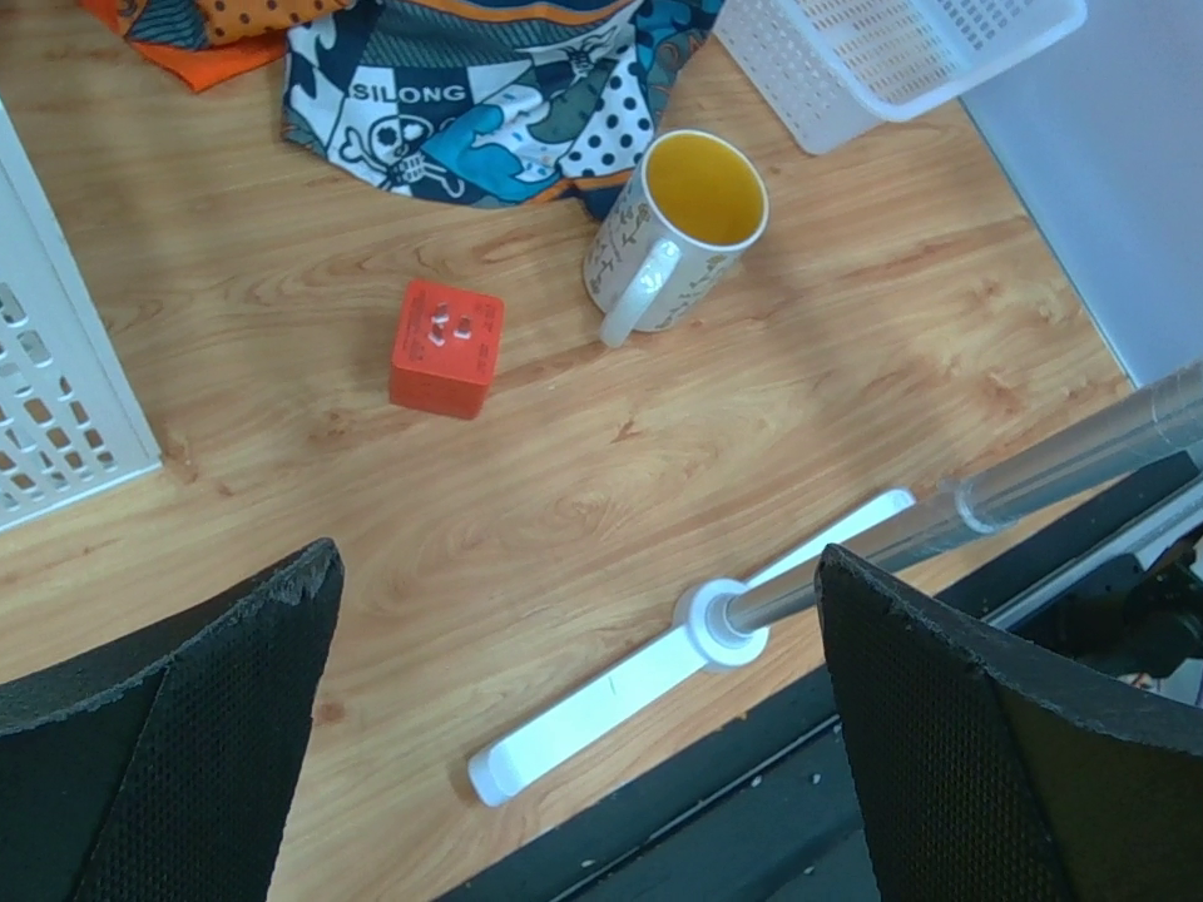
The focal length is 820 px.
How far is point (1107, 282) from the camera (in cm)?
78.2
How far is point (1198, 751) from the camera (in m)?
0.06
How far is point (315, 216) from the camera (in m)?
0.55
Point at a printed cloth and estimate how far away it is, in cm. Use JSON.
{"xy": [484, 102], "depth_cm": 58.3}
